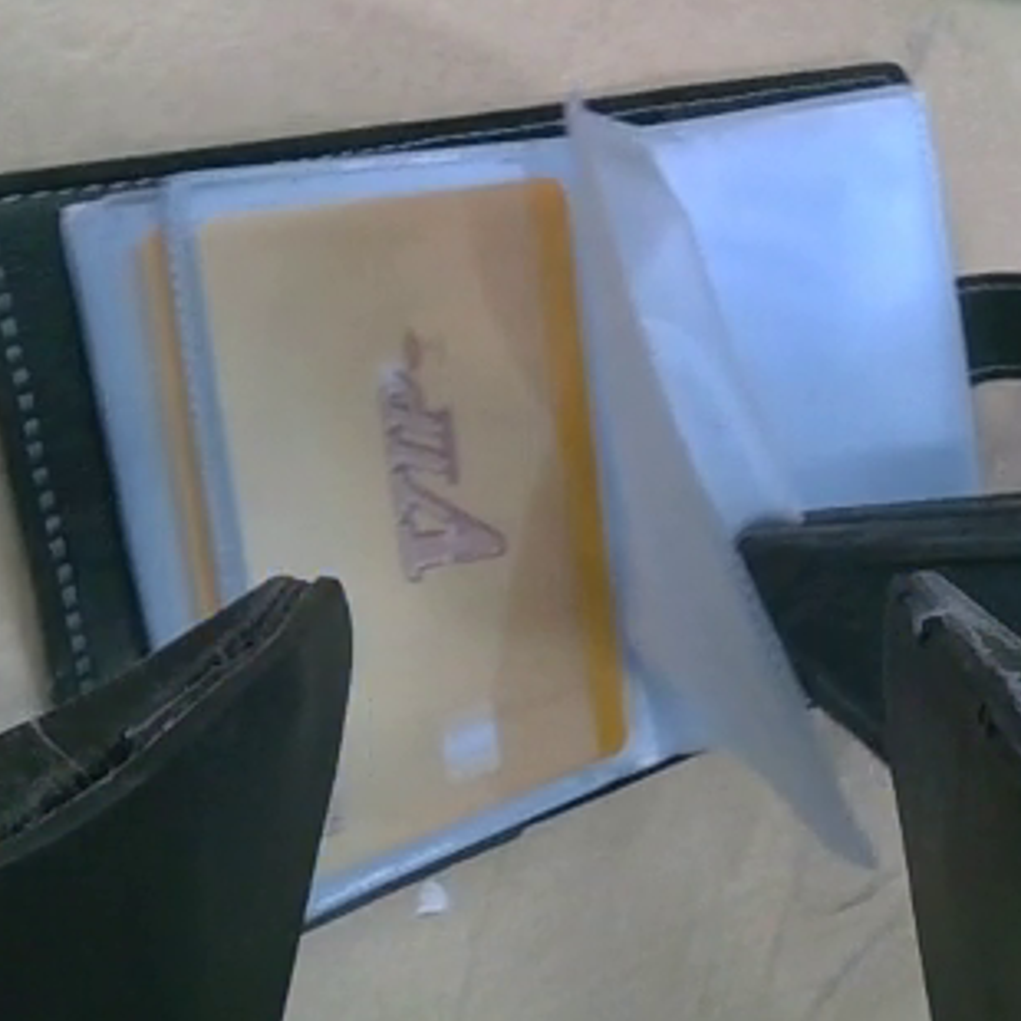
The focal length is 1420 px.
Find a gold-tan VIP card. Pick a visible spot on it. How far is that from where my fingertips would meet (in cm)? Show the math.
Where the fingertips would meet: at (608, 609), depth ≈ 14.8 cm
Gold-tan VIP card: at (396, 337), depth ≈ 18.9 cm
Ahead = object depth - fingertip depth = 18.9 - 14.8 = 4.1 cm
Right of the fingertips ≈ -3.1 cm
Down from the fingertips ≈ -2.9 cm
Distance = √(ahead² + right² + down²) = √(4.1² + (-3.1)² + (-2.9)²) = 5.9 cm
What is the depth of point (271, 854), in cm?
12.0
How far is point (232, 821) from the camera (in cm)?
10.9
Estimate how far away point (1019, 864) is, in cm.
9.3
